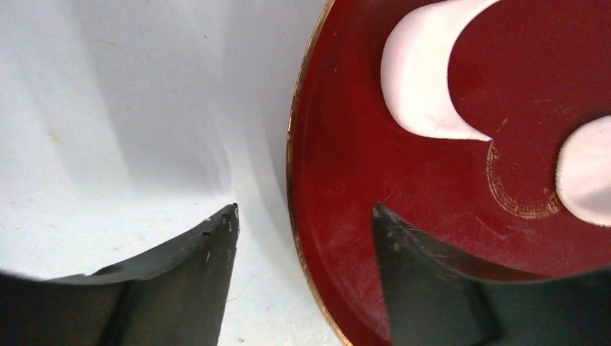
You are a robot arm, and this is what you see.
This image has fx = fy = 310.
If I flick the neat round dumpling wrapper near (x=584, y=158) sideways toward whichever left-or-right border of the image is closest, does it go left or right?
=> right
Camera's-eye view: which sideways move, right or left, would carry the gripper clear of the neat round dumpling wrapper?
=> left
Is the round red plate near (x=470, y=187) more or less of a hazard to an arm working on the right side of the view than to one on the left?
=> more
